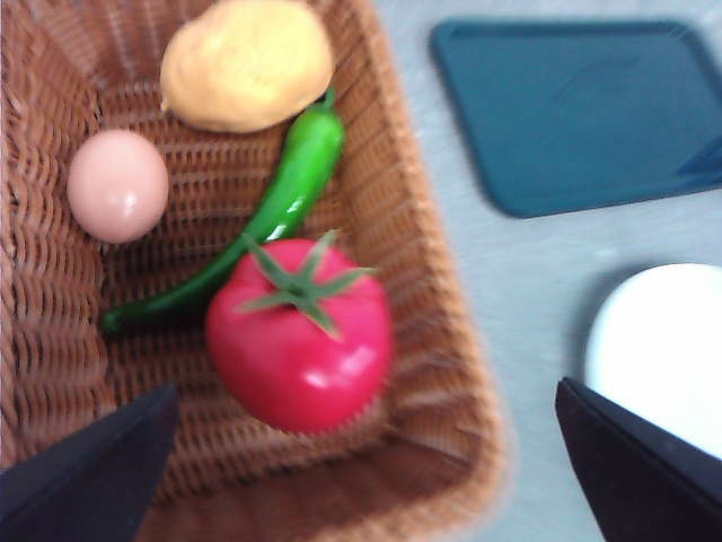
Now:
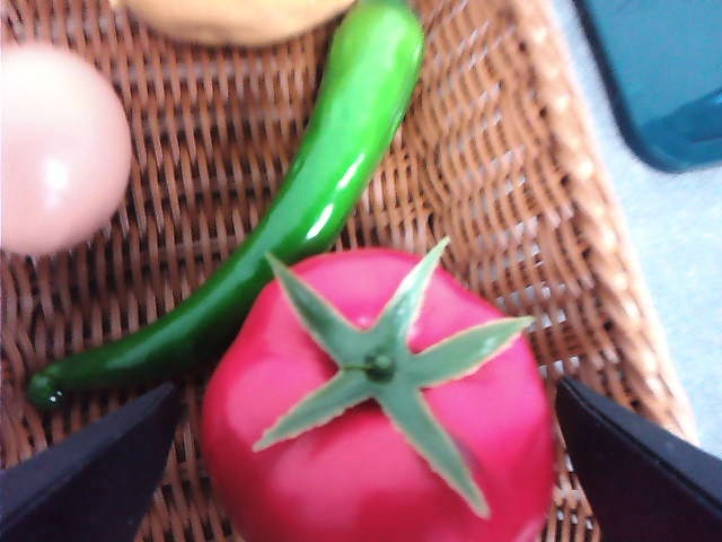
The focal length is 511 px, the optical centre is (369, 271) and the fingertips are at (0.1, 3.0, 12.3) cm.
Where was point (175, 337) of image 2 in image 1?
[190, 291]
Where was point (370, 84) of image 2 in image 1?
[308, 155]
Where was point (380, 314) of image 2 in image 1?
[299, 266]
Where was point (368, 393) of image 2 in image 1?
[290, 300]
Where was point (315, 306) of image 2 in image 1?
[267, 261]
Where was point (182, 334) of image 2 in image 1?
[194, 290]
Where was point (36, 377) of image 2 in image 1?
[107, 314]
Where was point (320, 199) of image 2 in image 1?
[277, 218]
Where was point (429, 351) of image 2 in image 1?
[323, 284]
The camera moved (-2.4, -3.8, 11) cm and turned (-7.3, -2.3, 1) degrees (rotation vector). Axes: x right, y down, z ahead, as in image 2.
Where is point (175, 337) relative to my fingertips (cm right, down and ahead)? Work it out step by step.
Same point in image 1: (190, 291)
Lens distortion: small
Corrected for the turn = (190, 291) rotated by (7.3, 2.3, -1) degrees = (212, 229)
Disparity in y = 229 - 337 = -108 px
Pixels from centre = 229 - 271 = -42 px
Depth = (focal length · move down - pixels from centre · move ahead) / disparity = (511 · (-3.8) - (-42) · 11) / (-108) = (-1941.8 - (-462)) / (-108) = -1479.8 / (-108) = 13.7 cm
Right of the camera = (x - centre x) · depth / focal length = (175 - 369) · 13.7 / 511 = -5.2 cm
Down from the camera = (y - centre y) · depth / focal length = (337 - 271) · 13.7 / 511 = 1.8 cm
Offset = (right, down, depth) - fingertips = (-5.2, 1.8, 13.7) - (0.1, 3.0, 12.3) = (-5.3, -1.2, 1.4) cm
Between the fingers? no
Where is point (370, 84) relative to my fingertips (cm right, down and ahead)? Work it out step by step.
Same point in image 1: (308, 155)
Lens distortion: small
Corrected for the turn = (308, 155) rotated by (7.3, 2.3, -1) degrees = (324, 86)
Disparity in x = 324 - 370 = -46 px
Pixels from centre = 324 - 369 = -45 px
Depth = (focal length · move right - pixels from centre · move ahead) / disparity = (511 · (-2.4) - (-45) · 11) / (-46) = (-1226.4 - (-495)) / (-46) = -731.4 / (-46) = 15.9 cm
Right of the camera = (x - centre x) · depth / focal length = (370 - 369) · 15.9 / 511 = 0.0 cm
Down from the camera = (y - centre y) · depth / focal length = (84 - 271) · 15.9 / 511 = -5.8 cm
Offset = (right, down, depth) - fingertips = (0.0, -5.8, 15.9) - (0.1, 3.0, 12.3) = (-0.1, -8.8, 3.6) cm
Between the fingers? no
